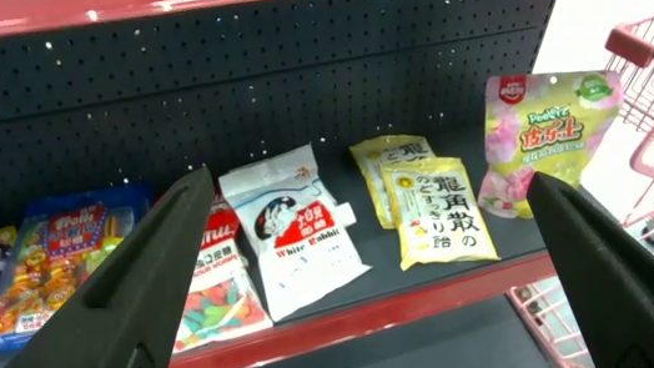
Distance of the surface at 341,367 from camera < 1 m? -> yes
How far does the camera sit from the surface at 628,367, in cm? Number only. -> 8.0
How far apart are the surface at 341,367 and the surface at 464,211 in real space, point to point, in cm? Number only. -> 45.3
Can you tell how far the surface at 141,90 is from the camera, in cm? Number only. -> 56.0
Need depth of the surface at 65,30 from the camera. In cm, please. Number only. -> 49.6
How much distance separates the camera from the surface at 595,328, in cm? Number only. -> 9.2
